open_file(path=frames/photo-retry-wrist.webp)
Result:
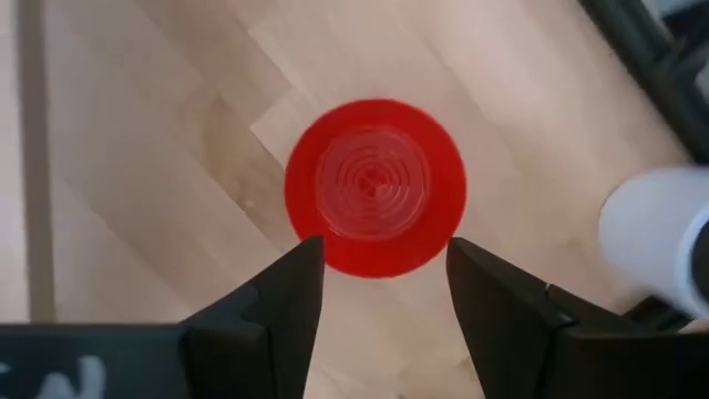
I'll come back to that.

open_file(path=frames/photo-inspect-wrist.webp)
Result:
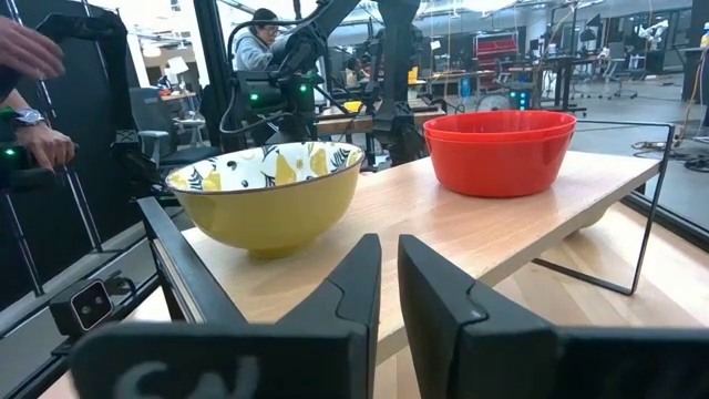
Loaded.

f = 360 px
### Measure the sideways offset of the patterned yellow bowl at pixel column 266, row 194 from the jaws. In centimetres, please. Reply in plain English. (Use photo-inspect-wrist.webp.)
The sideways correction needed to align the end effector with the patterned yellow bowl at pixel column 266, row 194 is 5.3 cm left.

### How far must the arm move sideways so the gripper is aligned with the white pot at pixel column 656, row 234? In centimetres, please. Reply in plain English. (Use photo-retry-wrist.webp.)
The side offset from the fingertips to the white pot at pixel column 656, row 234 works out to 19.8 cm right.

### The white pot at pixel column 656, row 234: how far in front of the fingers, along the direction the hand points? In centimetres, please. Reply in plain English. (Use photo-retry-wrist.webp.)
Measured along the approach axis, the fingertips are short of the white pot at pixel column 656, row 234 by 12.8 cm.

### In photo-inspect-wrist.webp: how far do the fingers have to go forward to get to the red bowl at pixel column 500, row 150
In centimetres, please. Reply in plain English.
For the fingertips to be even with the red bowl at pixel column 500, row 150, the arm must advance 15.7 cm.

